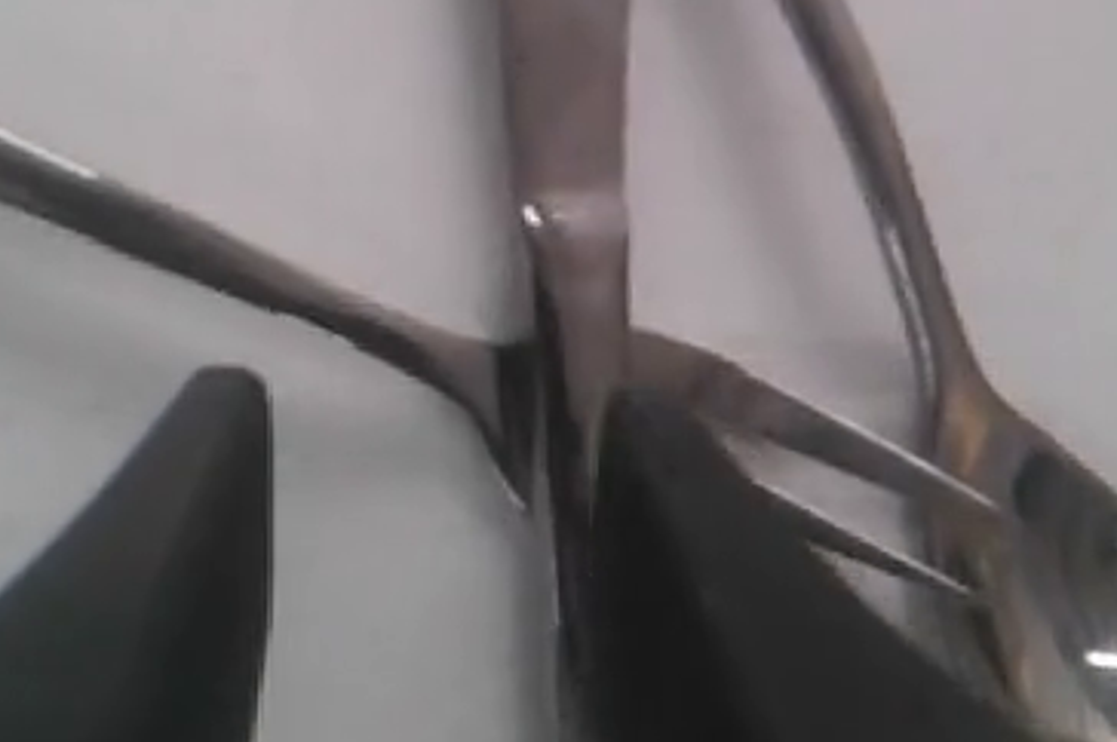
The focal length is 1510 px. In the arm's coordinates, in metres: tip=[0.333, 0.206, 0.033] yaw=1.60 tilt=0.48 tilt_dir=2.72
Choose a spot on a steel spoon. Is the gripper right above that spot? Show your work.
Steel spoon: at (1112, 639)
Going straight down, the gripper lands at: (388, 518)
Offset right in the image ≈ 0.075 m
Offset up in the image ≈ -0.012 m
Image right, in the arm's axes = (cos(yaw), sin(yaw)) = (cos(1.60), sin(1.60)) = (-0.029, 1.000)
Image up, in the arm's axes = (-sin(yaw), cos(yaw)) = (-1.000, -0.029)
Move = offset right × image right + offset up × image up = 0.075 × (-0.029, 1.000) + (-0.012) × (-1.000, -0.029) = (0.010, 0.075) m
Goal = tip + move = (0.333, 0.206) + (0.010, 0.075) = (0.343, 0.281) m
Length of the move = √(0.010² + 0.075²) = 0.076 m
Lined up (within 0.02 m)? 0.076 ≥ 0.02, so no
